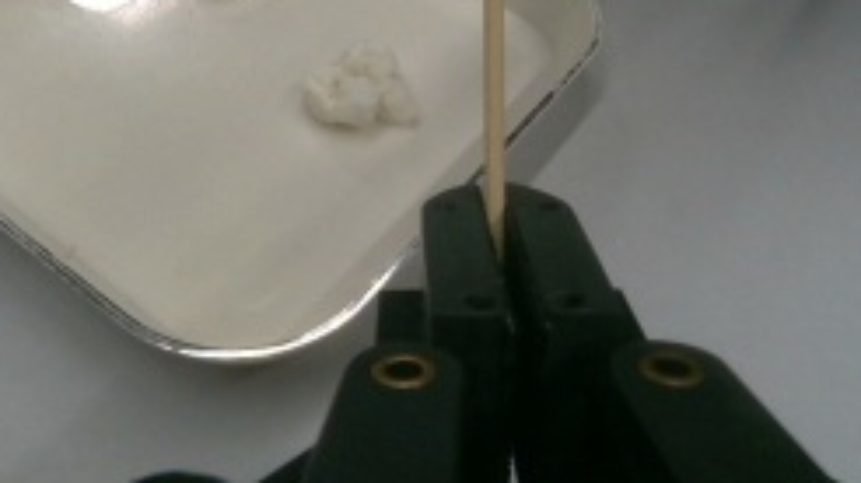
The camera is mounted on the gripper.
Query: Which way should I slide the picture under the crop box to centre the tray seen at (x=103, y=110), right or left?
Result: right
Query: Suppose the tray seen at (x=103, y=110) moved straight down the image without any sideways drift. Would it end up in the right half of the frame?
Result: no
